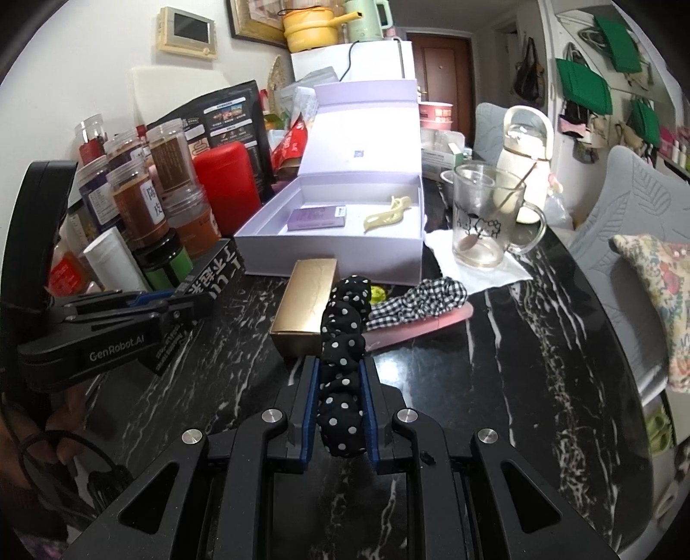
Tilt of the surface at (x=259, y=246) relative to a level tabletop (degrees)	88
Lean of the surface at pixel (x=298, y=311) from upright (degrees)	87
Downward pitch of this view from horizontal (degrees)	39
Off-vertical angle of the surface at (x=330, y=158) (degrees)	55
